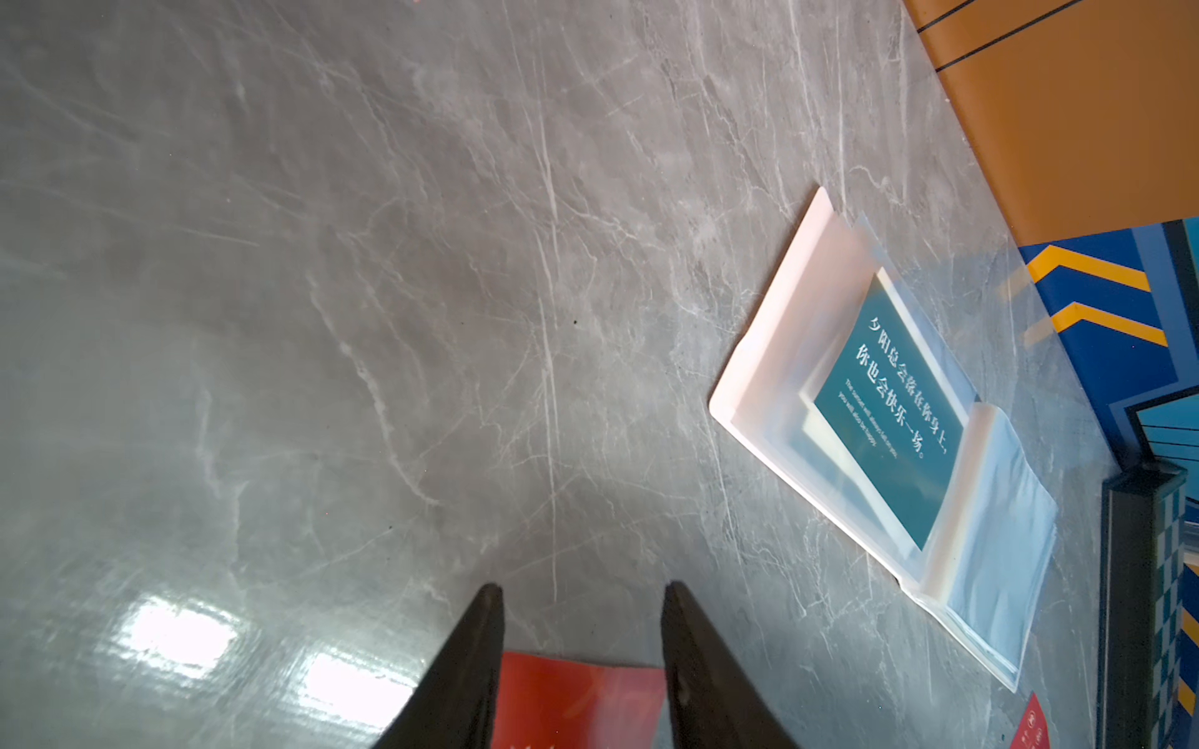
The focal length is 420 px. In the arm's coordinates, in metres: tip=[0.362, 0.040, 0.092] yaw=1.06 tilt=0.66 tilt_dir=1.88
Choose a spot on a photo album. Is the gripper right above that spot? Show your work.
Photo album: at (779, 336)
Spot straight below the gripper: (494, 506)
Gap right in the picture ≈ 0.158 m
Gap up in the picture ≈ 0.066 m
Picture right, in the arm's axes = (cos(yaw), sin(yaw)) = (cos(1.06), sin(1.06)) = (0.489, 0.872)
Picture up, in the arm's axes = (-sin(yaw), cos(yaw)) = (-0.872, 0.489)
Move = gap right × picture right + gap up × picture up = 0.158 × (0.489, 0.872) + 0.066 × (-0.872, 0.489) = (0.020, 0.170) m
New position = tip + move = (0.362, 0.040) + (0.020, 0.170) = (0.382, 0.210) m
Distance to move = √(0.020² + 0.170²) = 0.171 m
Lined up (within 0.02 m)? 0.171 ≥ 0.02, so no
